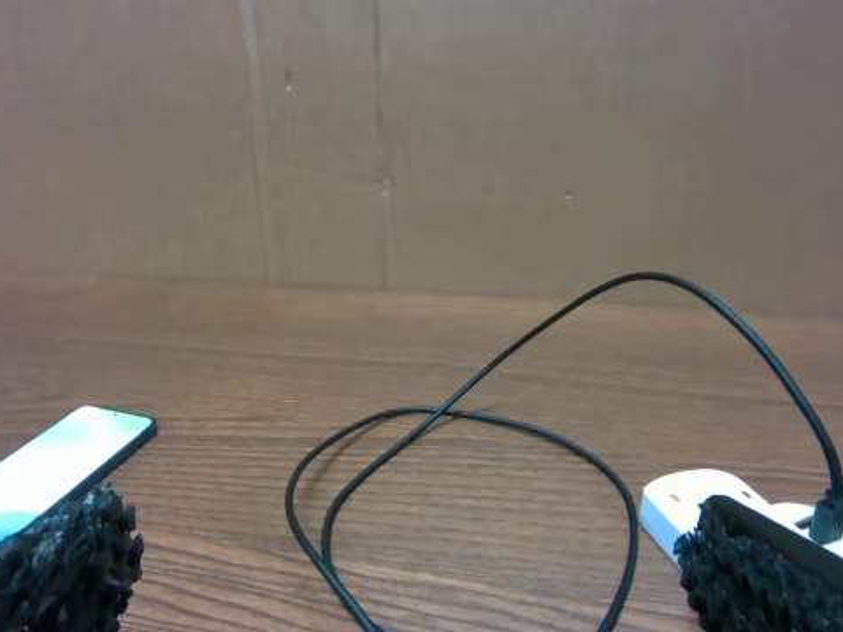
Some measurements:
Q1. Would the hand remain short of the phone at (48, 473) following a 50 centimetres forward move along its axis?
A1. no

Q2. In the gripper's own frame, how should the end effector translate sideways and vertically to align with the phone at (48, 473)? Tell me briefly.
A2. Move the gripper 24.7 centimetres left and 18.0 centimetres down.

